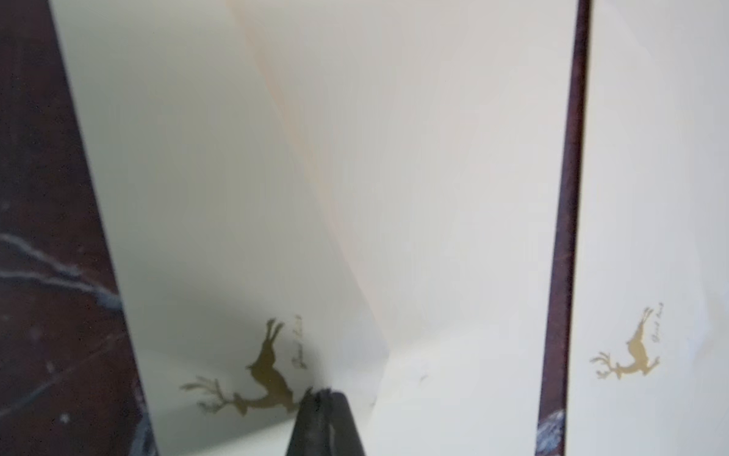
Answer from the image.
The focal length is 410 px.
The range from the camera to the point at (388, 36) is 85 mm.
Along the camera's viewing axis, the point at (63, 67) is 65 mm out.
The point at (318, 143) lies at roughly 87 mm from the camera.
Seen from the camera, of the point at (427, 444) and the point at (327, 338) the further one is the point at (427, 444).
